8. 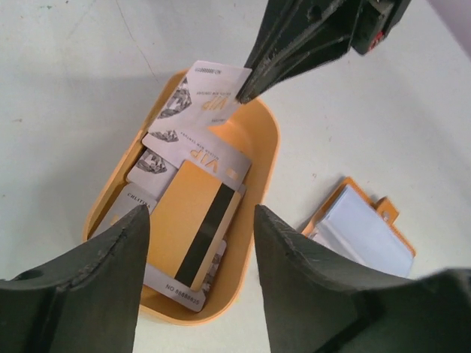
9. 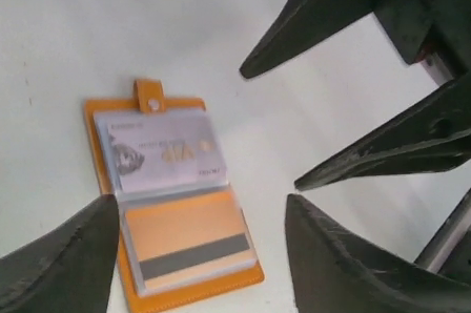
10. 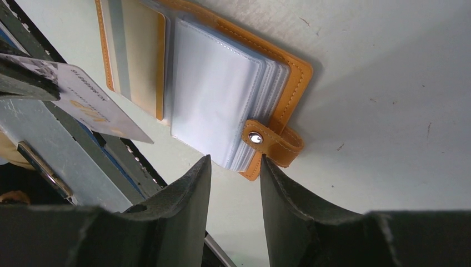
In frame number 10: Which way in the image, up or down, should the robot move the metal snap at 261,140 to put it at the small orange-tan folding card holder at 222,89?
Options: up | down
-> up
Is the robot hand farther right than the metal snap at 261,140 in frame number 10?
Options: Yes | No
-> No
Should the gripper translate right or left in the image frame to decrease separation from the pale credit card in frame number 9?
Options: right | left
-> left
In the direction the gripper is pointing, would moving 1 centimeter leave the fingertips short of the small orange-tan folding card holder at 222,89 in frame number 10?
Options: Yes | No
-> Yes
